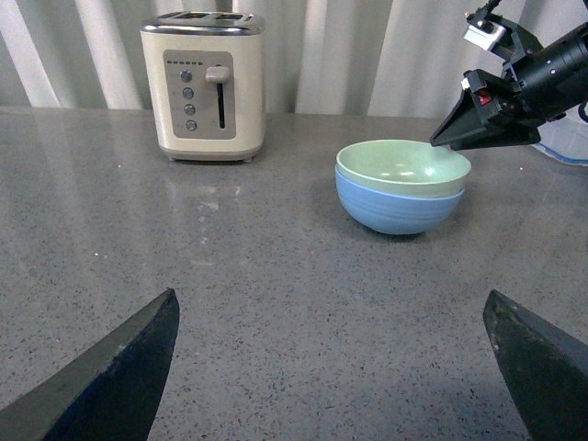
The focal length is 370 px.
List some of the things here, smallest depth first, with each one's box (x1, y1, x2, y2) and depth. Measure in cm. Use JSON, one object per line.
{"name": "blue bowl", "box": [335, 166, 464, 235], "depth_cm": 33.9}
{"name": "light green bowl", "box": [336, 140, 471, 198], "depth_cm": 43.9}
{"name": "cream toaster", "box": [141, 12, 266, 161], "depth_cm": 44.2}
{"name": "clear plastic container", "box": [535, 118, 588, 166], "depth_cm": 60.3}

